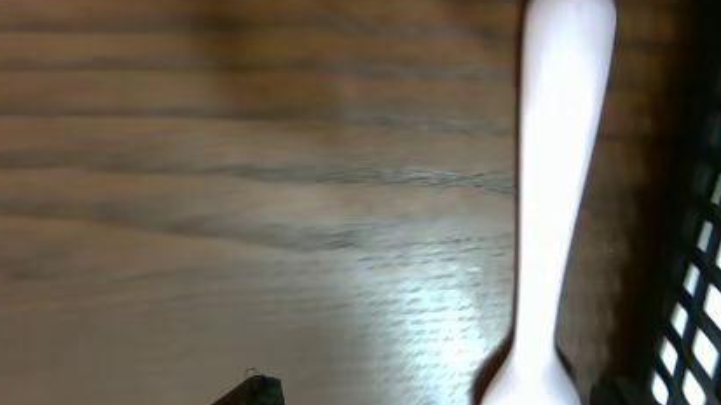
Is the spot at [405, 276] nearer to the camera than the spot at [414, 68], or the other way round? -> spot at [414, 68]
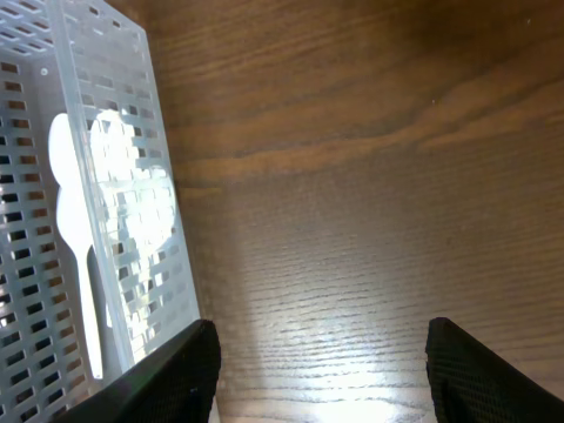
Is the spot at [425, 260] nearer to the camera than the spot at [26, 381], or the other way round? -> spot at [425, 260]
